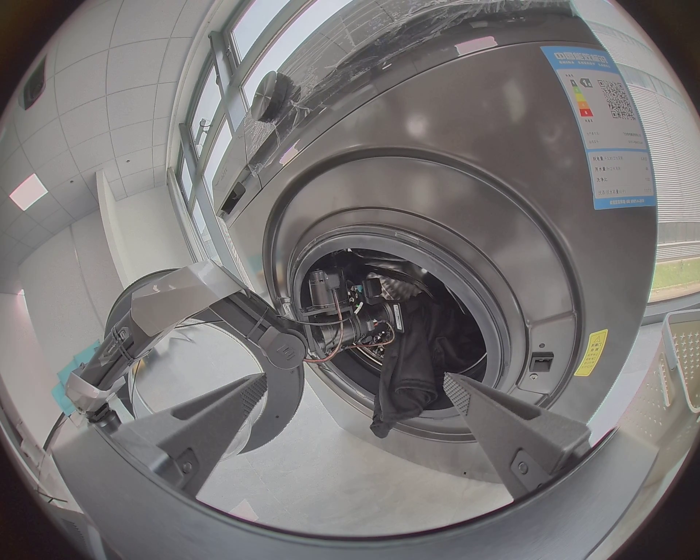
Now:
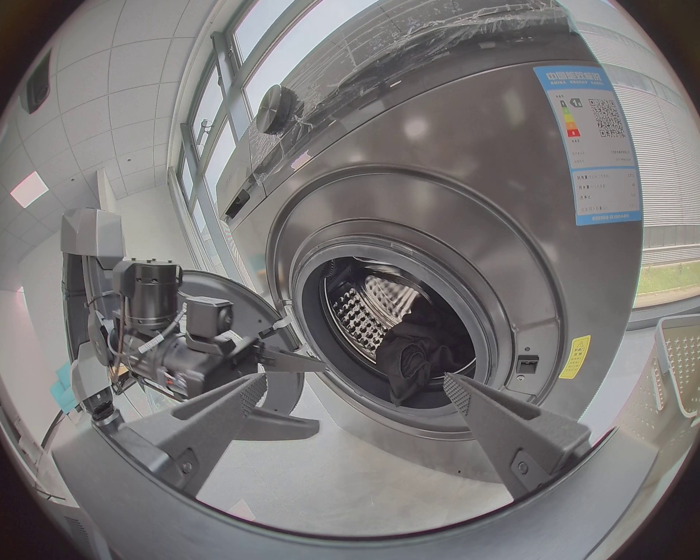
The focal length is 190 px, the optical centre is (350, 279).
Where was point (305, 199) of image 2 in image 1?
[302, 189]
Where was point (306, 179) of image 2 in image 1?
[303, 167]
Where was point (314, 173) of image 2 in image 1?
[311, 160]
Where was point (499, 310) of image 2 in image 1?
[513, 303]
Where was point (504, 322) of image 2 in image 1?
[518, 316]
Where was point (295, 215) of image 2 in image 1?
[291, 207]
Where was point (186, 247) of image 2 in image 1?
[186, 248]
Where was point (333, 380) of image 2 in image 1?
[334, 380]
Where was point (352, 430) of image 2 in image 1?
[354, 431]
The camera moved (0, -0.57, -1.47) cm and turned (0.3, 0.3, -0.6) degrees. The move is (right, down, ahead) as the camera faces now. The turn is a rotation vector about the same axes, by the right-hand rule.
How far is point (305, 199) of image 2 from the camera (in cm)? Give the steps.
In image 1: (302, 189)
Lens distortion: too large to triangulate
Depth by eye ≈ 20.8 cm
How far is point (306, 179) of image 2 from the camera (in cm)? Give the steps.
In image 1: (303, 167)
Lens distortion: too large to triangulate
Depth by eye ≈ 19.0 cm
